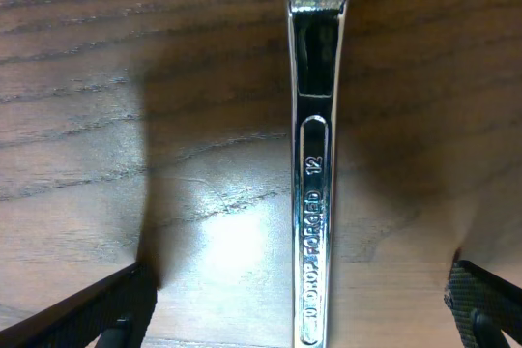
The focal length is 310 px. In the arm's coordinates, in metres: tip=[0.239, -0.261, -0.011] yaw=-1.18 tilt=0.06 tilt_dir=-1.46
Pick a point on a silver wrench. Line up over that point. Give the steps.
Silver wrench: pixel (310, 151)
Spot straight below the gripper: (295, 287)
Gap right in the image ~ 0.003 m
Gap up in the image ~ 0.045 m
Image right, in the arm's axes = (cos(yaw), sin(yaw)) = (cos(-1.18), sin(-1.18)) = (0.381, -0.925)
Image up, in the arm's axes = (-sin(yaw), cos(yaw)) = (0.925, 0.381)
Move = gap right * image right + gap up * image up = 0.003 * (0.381, -0.925) + 0.045 * (0.925, 0.381) = (0.043, 0.014) m
Target = tip + move = (0.239, -0.261) + (0.043, 0.014) = (0.282, -0.247) m
Distance to move = sqrt(0.043**2 + 0.014**2) = 0.045 m
Already lined up (within 0.02 m)? 0.045 >= 0.02, so no
